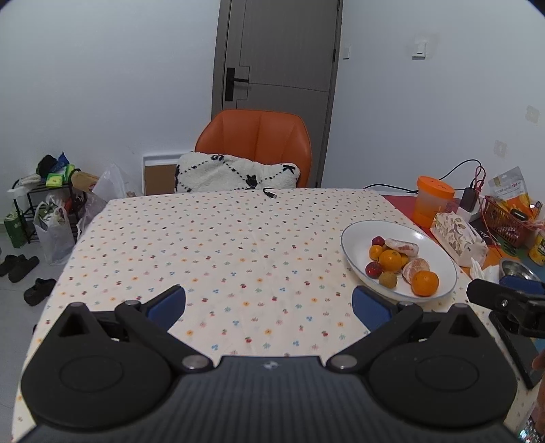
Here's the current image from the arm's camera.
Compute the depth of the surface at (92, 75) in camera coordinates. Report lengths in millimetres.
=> 1151 mm.
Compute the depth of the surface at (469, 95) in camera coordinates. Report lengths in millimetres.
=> 671 mm.
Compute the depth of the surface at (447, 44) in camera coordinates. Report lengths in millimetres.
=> 677 mm.
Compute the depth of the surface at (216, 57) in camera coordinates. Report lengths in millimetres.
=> 1357 mm.
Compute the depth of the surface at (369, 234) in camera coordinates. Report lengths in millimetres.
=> 432 mm.
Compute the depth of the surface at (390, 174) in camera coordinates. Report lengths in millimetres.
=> 1246 mm.
